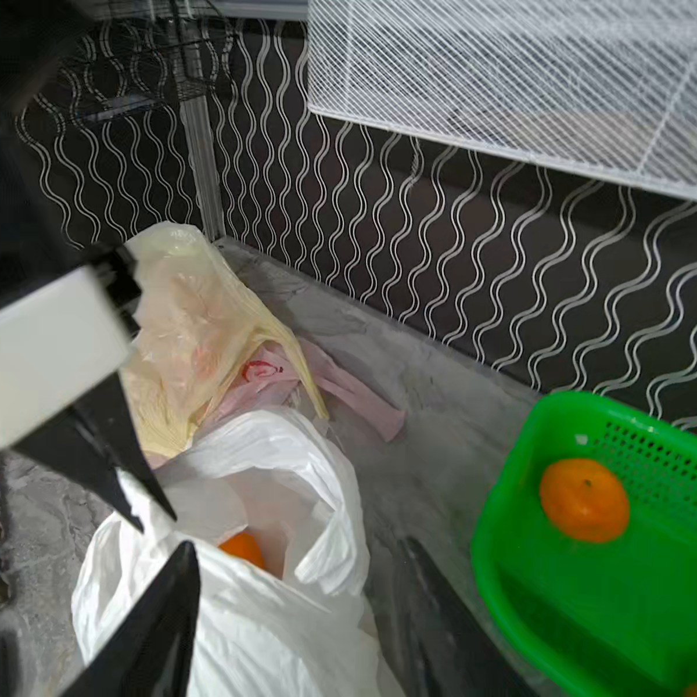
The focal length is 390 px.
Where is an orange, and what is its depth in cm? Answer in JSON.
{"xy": [586, 504], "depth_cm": 38.3}
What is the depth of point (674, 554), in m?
0.393
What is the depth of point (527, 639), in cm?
27.2
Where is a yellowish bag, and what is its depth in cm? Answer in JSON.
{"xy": [207, 323], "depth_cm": 55.6}
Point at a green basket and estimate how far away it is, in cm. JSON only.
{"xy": [613, 613], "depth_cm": 35.9}
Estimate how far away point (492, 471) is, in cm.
46.5
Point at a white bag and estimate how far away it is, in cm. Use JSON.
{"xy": [265, 635], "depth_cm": 14.5}
